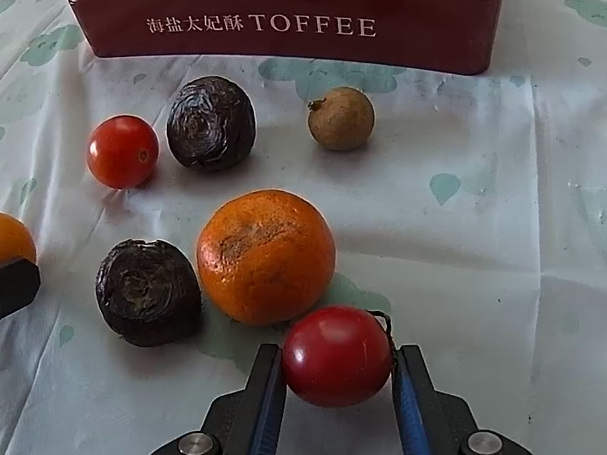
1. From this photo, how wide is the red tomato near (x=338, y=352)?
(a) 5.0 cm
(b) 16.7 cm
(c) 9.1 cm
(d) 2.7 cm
(d) 2.7 cm
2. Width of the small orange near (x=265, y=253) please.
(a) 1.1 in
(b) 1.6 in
(b) 1.6 in
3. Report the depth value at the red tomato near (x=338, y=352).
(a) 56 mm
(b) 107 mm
(b) 107 mm
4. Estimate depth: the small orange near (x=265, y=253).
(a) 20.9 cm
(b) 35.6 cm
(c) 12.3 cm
(c) 12.3 cm
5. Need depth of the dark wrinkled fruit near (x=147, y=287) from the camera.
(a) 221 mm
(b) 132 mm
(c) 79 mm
(b) 132 mm
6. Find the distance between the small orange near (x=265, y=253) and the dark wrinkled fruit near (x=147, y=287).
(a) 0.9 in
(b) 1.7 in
(b) 1.7 in
